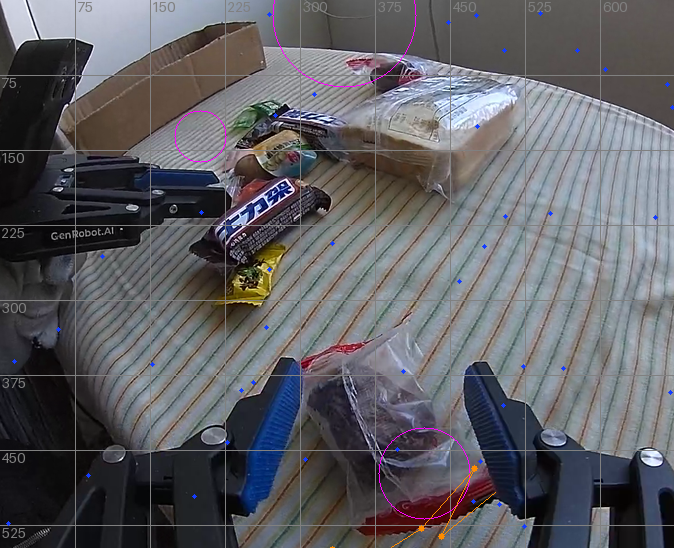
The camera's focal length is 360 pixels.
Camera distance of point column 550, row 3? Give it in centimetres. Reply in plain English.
From the lens, point column 550, row 3 is about 38.9 centimeters away.
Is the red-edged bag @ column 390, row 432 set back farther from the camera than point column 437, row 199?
no
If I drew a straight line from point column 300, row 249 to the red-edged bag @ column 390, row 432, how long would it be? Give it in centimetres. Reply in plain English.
Straight-line distance, point column 300, row 249 to the red-edged bag @ column 390, row 432: 11.3 centimeters.
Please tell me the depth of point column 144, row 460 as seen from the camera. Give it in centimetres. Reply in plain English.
The camera depth at point column 144, row 460 is 7.0 centimeters.
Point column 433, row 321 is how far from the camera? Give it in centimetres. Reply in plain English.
The z-distance from the camera to point column 433, row 321 is 14.7 centimeters.
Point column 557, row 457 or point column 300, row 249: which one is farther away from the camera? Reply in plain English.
Between point column 557, row 457 and point column 300, row 249, the object deeper in the scene is point column 300, row 249.
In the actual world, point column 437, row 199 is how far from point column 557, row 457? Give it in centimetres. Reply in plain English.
The real-world distance between point column 437, row 199 and point column 557, row 457 is approximately 15.8 centimeters.
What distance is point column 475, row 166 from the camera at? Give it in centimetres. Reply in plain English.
The estimated depth of point column 475, row 166 from the camera is 19.4 centimeters.
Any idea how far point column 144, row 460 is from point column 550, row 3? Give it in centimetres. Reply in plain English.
From point column 144, row 460 to point column 550, row 3 it is 72.0 centimeters.
